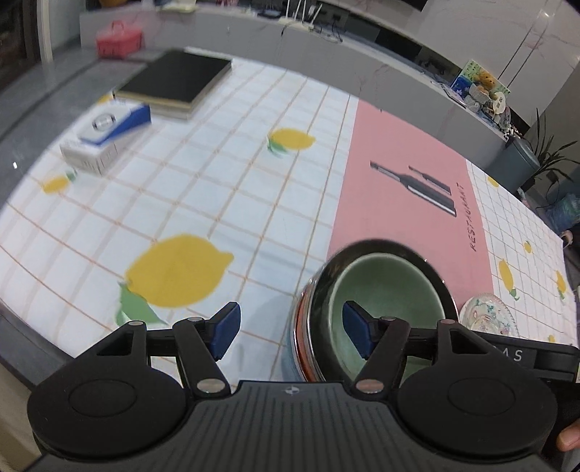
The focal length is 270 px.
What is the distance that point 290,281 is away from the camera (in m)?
0.26

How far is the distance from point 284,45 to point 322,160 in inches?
49.83

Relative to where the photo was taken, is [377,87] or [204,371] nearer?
[204,371]

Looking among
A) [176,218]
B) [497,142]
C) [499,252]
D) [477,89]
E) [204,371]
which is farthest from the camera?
[497,142]

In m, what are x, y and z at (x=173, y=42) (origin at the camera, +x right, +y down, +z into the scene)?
(-0.729, -1.238, 1.215)

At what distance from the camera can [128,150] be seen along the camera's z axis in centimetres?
29.1

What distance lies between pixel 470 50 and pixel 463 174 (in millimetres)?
1399

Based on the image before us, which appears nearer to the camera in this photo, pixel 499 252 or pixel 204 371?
pixel 204 371

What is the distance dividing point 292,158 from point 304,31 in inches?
49.22

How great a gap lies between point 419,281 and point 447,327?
0.349 feet

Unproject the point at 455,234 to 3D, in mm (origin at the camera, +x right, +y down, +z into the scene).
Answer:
(264, -13, 377)

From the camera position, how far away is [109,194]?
0.832 ft

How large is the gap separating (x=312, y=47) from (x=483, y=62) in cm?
111.4

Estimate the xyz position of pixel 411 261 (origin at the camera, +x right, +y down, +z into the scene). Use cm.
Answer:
(8.8, 1.4, 18.4)

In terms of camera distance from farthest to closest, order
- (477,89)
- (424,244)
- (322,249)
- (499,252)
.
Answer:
(477,89)
(499,252)
(424,244)
(322,249)

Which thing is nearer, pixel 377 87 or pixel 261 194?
pixel 261 194

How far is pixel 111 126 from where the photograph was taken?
0.860 feet

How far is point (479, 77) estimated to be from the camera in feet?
3.80

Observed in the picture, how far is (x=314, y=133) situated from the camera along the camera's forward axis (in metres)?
0.40

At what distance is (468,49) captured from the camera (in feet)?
3.53

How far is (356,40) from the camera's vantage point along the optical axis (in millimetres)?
1269

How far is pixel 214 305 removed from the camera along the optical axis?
0.23 metres

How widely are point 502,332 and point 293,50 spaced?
60.07 inches
